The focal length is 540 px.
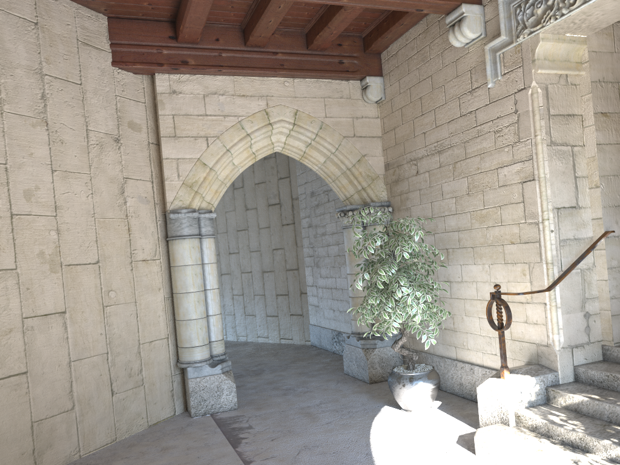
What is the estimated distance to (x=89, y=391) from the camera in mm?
3883

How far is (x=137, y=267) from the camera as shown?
4386mm

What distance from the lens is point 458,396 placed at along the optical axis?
4.45 m

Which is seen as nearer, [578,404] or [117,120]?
[578,404]

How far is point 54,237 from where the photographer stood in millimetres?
3730

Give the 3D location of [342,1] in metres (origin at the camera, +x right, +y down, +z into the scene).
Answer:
(0.22, -1.70, 3.55)

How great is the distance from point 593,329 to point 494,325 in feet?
2.17

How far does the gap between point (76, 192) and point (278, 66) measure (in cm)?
209

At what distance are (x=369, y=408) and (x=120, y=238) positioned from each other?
242cm

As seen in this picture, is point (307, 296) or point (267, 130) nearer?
point (267, 130)

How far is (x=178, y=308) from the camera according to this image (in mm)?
4571

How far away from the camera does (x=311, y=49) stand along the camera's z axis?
4902 mm

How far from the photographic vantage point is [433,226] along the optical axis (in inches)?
182

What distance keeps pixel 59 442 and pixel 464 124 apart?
12.2ft

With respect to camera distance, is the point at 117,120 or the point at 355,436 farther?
the point at 117,120

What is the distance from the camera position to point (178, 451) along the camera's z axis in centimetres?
372

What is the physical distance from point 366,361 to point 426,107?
239 centimetres

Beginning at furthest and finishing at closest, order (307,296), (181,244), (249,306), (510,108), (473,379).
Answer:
1. (249,306)
2. (307,296)
3. (181,244)
4. (473,379)
5. (510,108)

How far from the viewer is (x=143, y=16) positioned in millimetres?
4350

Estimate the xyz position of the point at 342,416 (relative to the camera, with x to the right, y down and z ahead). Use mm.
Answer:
(257, 1243, 4183)

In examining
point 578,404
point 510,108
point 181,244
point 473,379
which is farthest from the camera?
point 181,244

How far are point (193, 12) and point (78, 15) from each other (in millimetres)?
890

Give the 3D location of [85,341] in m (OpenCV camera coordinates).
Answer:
(-1.63, 0.61, 3.89)
